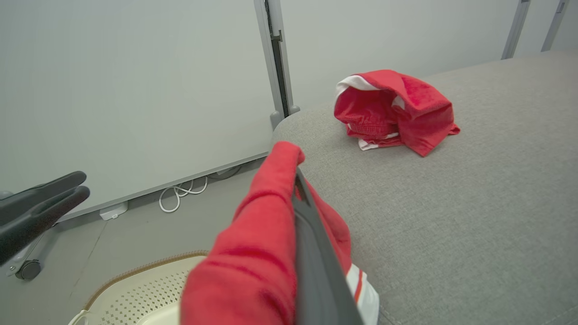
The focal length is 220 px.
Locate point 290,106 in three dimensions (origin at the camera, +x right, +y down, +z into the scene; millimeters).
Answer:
(10, -207, 841)

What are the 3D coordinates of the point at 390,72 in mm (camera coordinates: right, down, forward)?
(141, -120, 297)

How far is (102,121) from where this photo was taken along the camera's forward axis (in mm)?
667

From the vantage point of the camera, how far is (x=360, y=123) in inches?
12.66

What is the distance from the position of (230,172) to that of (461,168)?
83.0cm

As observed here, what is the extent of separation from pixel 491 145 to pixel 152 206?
3.359 feet

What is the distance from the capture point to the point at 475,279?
186mm

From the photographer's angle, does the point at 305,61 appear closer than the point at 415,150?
No

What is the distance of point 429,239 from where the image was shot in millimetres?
219

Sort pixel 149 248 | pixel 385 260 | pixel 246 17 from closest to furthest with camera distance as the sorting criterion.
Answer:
pixel 385 260 → pixel 246 17 → pixel 149 248

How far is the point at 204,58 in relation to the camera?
2.183 ft

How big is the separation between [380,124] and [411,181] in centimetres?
9.2

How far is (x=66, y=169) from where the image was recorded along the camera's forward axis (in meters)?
0.70

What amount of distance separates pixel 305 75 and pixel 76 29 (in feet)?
2.17

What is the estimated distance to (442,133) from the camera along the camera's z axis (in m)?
0.29

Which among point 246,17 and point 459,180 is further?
point 246,17

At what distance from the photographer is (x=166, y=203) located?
0.87 meters

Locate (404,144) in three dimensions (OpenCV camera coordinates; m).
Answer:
(0.177, -0.024, 0.330)

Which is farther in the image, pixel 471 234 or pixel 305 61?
pixel 305 61

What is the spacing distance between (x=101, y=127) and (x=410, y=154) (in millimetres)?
846

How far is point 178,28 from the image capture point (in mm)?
606

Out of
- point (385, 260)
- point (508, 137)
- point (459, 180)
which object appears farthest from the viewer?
point (508, 137)

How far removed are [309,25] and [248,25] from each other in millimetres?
199
